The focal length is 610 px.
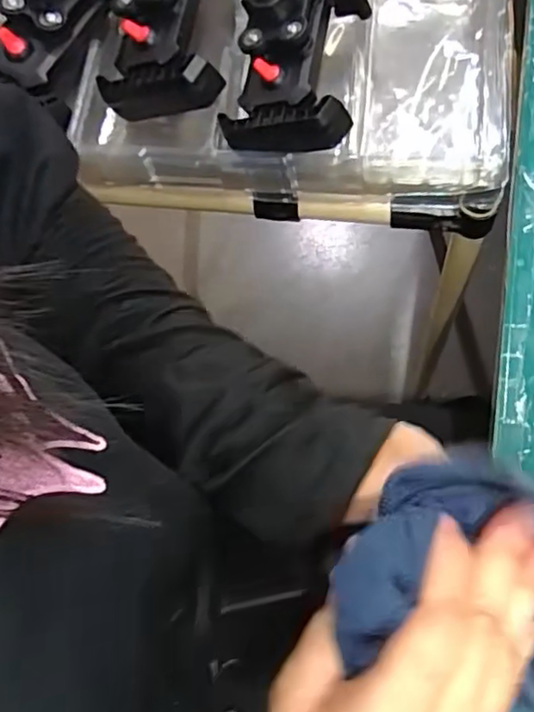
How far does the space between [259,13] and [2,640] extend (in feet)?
1.28

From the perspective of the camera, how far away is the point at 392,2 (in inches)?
19.02

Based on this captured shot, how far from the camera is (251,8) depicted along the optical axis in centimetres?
41.9

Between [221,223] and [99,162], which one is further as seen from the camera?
[221,223]

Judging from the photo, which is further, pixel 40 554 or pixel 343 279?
pixel 343 279

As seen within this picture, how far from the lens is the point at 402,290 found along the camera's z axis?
116.5 cm

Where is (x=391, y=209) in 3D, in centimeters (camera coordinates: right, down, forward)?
(9.7, -11.1, 45.2)

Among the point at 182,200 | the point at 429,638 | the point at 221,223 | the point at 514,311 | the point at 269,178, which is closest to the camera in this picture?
the point at 429,638

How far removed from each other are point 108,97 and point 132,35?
4.6 cm

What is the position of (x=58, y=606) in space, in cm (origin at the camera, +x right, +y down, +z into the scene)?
(-5.9, 7.5, 20.3)

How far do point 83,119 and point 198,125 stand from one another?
0.08 metres

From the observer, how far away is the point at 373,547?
19.5cm

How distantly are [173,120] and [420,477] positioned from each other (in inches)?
14.26

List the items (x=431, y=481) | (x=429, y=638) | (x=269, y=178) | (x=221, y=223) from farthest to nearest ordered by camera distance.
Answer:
(x=221, y=223) → (x=269, y=178) → (x=431, y=481) → (x=429, y=638)

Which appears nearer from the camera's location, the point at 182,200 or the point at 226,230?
the point at 182,200

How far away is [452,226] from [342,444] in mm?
275

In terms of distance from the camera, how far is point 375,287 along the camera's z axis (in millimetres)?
1176

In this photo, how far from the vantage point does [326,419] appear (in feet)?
0.80

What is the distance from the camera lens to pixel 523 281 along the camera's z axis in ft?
1.22

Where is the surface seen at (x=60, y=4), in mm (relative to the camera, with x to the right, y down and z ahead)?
(-133, -242, 461)

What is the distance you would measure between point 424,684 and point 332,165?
13.48 inches

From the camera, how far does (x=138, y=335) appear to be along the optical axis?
0.916 feet

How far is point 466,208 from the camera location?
43.2cm
